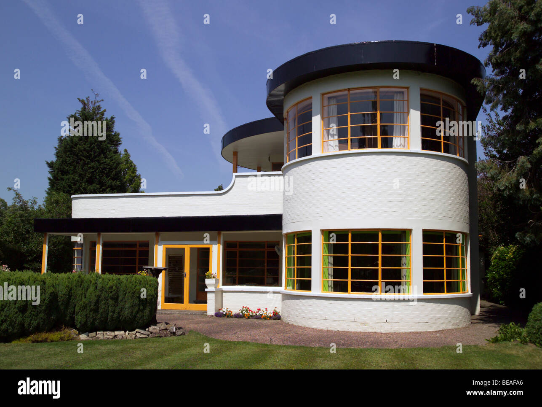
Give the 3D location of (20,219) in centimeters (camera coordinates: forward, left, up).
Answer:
(2519, 1246, -77)

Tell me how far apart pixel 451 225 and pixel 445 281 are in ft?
4.96

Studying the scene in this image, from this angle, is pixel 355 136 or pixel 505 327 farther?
pixel 355 136

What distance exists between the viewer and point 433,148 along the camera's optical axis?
13.9 metres

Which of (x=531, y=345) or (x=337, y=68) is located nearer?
(x=531, y=345)

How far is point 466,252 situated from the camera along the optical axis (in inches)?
573

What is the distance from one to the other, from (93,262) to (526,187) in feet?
51.7

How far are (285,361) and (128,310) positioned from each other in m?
4.63

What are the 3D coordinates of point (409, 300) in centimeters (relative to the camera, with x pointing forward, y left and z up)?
(1290, -351, -245)

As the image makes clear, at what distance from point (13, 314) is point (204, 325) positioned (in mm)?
4952

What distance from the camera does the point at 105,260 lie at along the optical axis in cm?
1971

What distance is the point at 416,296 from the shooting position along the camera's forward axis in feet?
42.5

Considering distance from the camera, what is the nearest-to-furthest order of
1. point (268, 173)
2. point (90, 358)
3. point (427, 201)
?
point (90, 358) → point (427, 201) → point (268, 173)

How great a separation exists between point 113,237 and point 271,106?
8184 mm

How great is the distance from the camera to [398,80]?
13582 mm

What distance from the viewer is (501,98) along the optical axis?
1239 cm

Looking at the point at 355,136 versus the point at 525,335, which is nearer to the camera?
the point at 525,335

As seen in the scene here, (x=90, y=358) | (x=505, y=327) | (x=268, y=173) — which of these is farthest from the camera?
(x=268, y=173)

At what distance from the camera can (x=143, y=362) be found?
9.00 m

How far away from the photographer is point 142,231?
1771 centimetres

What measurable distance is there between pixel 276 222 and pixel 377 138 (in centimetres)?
449

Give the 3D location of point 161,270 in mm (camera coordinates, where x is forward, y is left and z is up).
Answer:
(14980, 3219, -1988)

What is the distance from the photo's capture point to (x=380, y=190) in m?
13.2
